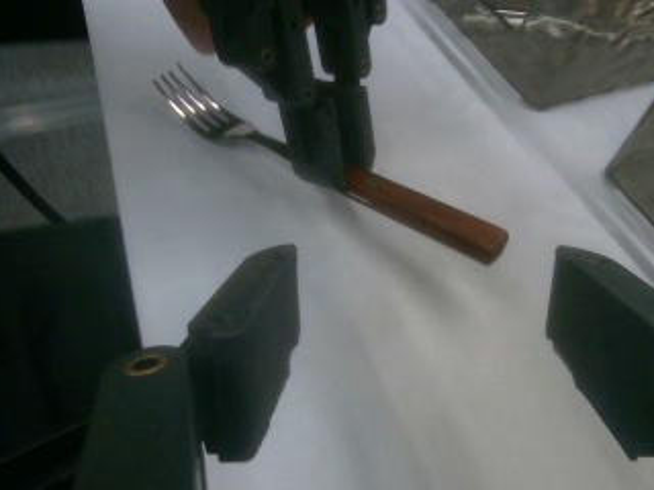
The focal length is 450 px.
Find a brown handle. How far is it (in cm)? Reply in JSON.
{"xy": [448, 225], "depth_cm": 17.5}
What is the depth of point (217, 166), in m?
0.22
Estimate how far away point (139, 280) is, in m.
0.18
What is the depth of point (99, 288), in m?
0.28
